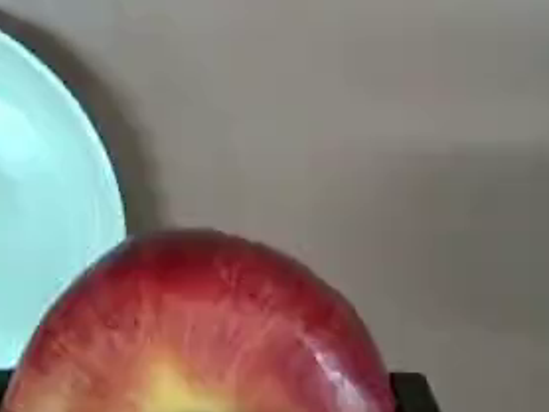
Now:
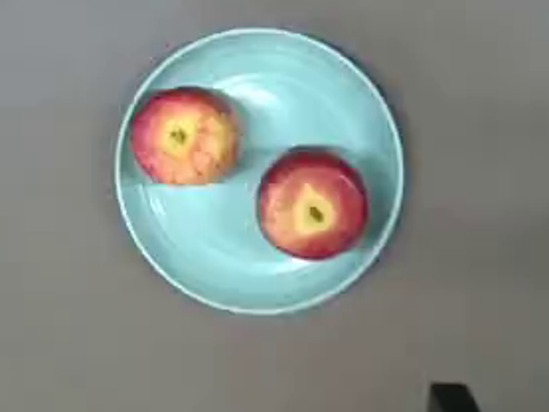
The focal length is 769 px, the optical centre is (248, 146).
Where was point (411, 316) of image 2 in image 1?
out of view
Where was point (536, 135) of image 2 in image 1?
[361, 172]
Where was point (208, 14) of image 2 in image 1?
out of view
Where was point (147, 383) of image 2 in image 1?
out of view
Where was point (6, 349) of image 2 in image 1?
out of view
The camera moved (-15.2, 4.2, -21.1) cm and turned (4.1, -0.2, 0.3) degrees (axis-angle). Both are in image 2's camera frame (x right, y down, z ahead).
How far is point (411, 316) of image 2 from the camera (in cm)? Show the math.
In image 1: out of view, so can't triangulate
Depth ≈ 55.5 cm
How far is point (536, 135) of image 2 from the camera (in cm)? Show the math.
In image 1: (361, 172)
Lens distortion: small
Without the rotation = (361, 172) rotated by (-4.1, 0.2, -0.3) degrees = (365, 227)
Shift in x = 365 − 536 = -171 px
Pixels from centre = 365 − 248 = 117 px
Depth = (focal length × move right − pixels from centre × move ahead) / shift = (769 × (-15.2) − 117 × (-21.1)) / (-171) = (-11688.8 − (-2468.7)) / (-171) = -9220.1 / (-171) = 53.9 cm
